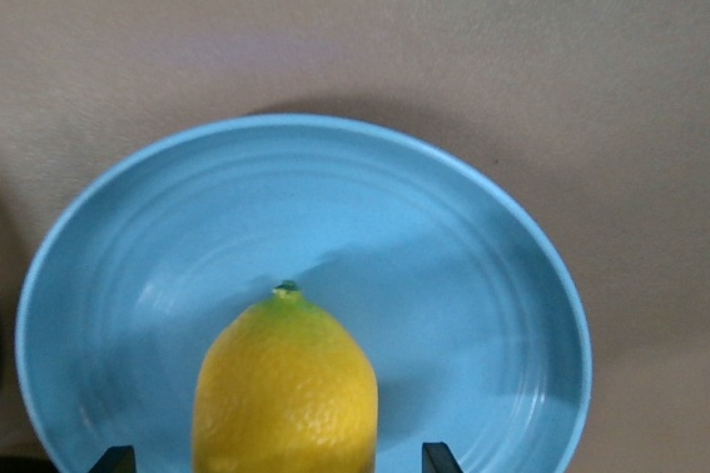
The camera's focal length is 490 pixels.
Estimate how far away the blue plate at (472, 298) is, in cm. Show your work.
True span ≈ 18.9 cm
Edge pixels: (15, 343), (590, 343)
Apparent span = 590 - 15 = 575 px
Distance = focal length * true span / apparent span = 490 * 18.9 / 575 = 16.1 cm
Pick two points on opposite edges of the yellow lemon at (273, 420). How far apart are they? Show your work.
True span ≈ 5.6 cm
Edge pixels: (193, 417), (377, 425)
Apparent span = sqrt((377 - 193)^2 + (425 - 417)^2) = 184 px
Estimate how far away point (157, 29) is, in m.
0.15
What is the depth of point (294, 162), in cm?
14.5
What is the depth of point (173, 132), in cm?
16.2
